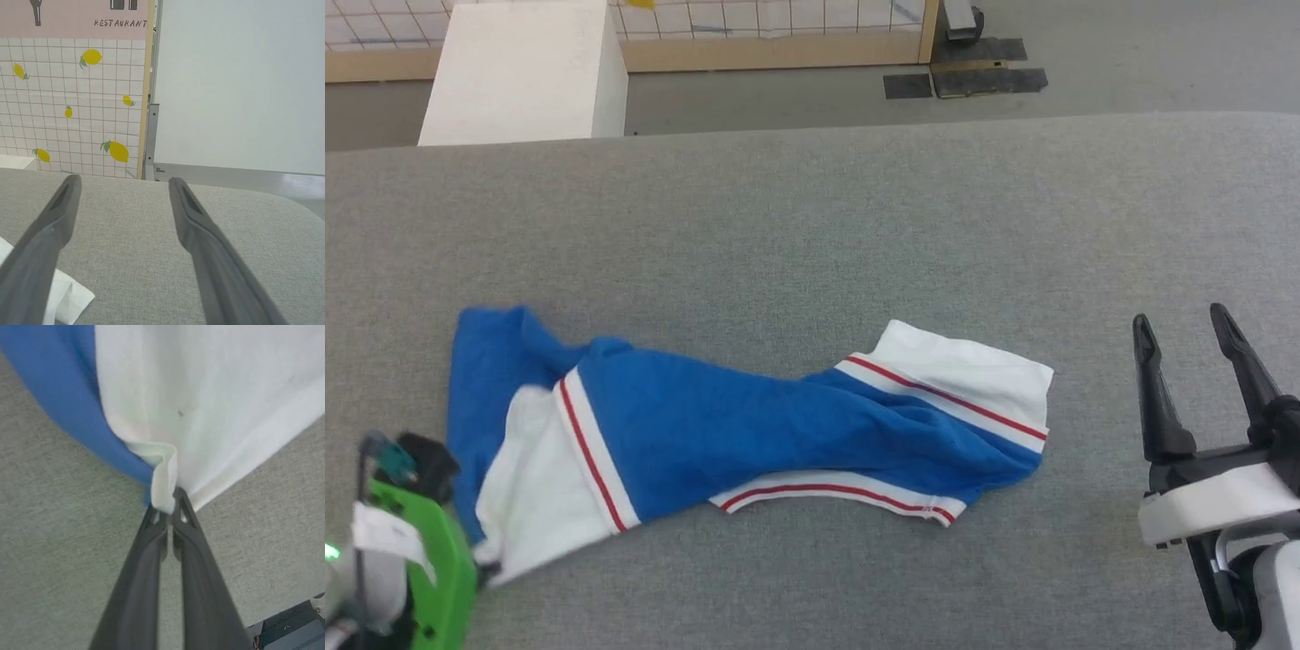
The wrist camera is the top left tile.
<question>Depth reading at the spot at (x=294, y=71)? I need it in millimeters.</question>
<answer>979</answer>
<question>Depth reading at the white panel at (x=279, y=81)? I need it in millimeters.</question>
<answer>994</answer>
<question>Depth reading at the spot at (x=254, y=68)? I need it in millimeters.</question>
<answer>964</answer>
